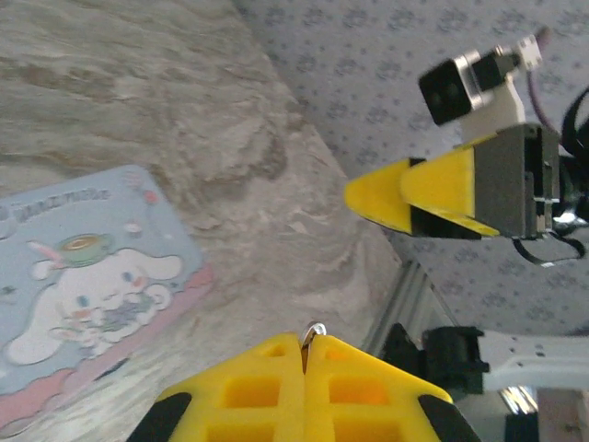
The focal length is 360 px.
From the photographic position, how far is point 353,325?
22.41 inches

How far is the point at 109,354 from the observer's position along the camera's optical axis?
23.9cm

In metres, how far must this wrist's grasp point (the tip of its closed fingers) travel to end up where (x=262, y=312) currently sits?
0.36

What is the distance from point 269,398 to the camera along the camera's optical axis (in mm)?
72

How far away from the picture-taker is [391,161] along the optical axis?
0.71 meters

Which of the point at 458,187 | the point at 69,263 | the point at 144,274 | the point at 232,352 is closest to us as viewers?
the point at 458,187

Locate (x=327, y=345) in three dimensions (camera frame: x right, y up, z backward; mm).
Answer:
(8, -29, -83)

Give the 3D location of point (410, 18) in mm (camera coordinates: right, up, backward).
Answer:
(204, 348, -617)

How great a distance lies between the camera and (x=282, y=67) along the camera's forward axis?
29.87 inches

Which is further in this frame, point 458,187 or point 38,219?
point 38,219

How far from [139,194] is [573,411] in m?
0.81

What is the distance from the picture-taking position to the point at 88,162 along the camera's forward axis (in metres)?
0.36

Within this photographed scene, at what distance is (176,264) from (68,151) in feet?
0.56

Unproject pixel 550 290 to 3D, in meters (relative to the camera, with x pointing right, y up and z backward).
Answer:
(0.482, -0.129, -0.667)

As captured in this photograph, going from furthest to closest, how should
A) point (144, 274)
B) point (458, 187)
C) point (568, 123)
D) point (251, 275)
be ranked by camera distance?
point (251, 275) > point (144, 274) > point (568, 123) > point (458, 187)

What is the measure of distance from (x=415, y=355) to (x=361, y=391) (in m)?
0.47

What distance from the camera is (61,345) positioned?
222mm

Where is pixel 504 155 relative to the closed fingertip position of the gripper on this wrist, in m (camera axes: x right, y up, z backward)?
(0.104, 0.067, -0.085)

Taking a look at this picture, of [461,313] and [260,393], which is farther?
[461,313]

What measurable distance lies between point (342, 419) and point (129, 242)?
26.3 centimetres

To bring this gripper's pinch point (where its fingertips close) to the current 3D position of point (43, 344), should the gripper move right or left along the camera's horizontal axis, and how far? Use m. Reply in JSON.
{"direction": "left", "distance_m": 0.152}

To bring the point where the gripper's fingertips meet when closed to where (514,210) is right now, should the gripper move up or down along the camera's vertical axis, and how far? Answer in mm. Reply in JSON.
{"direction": "up", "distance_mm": 40}

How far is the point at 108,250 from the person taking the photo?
0.878 ft

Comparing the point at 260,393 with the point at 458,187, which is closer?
the point at 260,393

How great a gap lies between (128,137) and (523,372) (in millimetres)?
525

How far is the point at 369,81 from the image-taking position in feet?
2.25

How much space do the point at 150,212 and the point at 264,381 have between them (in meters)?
0.27
